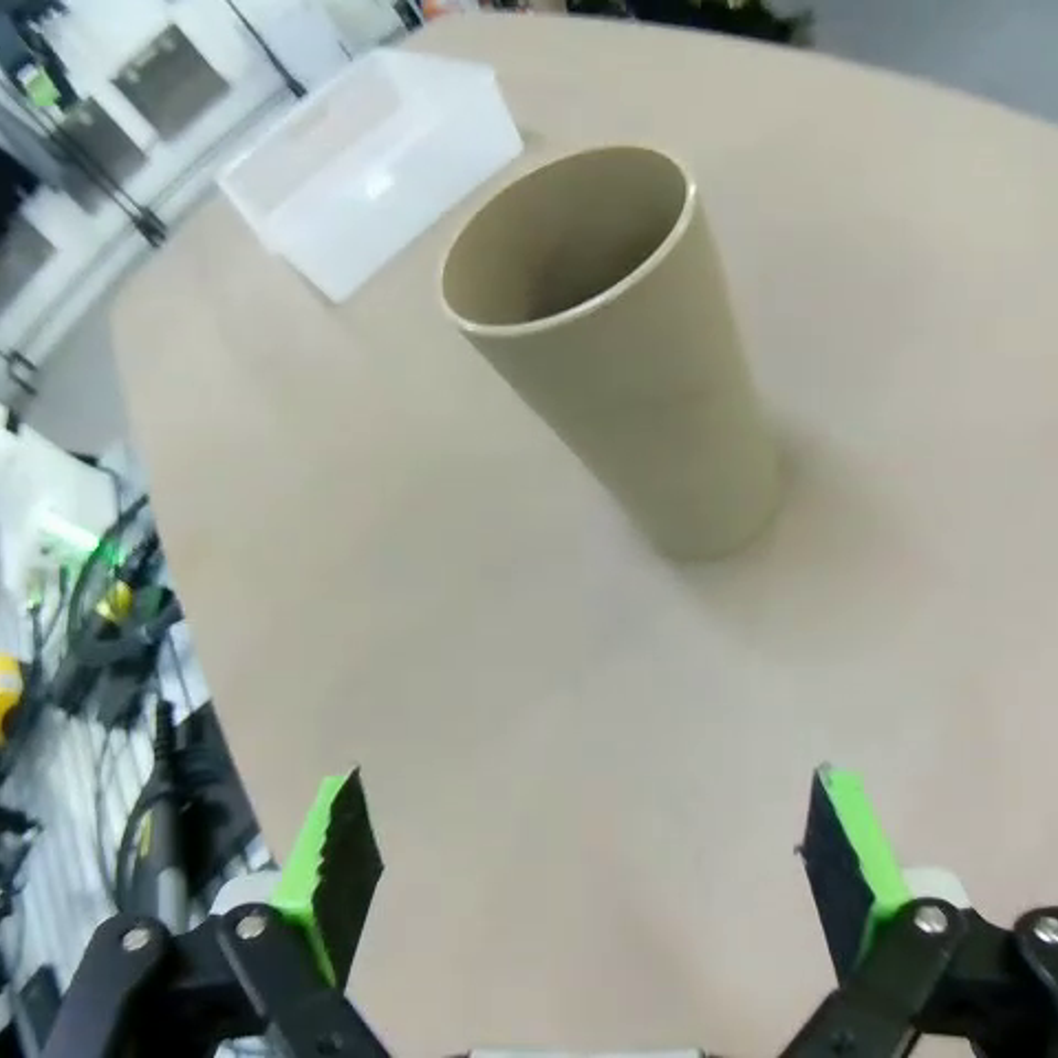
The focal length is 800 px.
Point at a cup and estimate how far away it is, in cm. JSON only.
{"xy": [616, 342], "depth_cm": 21.9}
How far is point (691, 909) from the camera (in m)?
0.276
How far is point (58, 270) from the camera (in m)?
3.169
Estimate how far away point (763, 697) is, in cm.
30.4
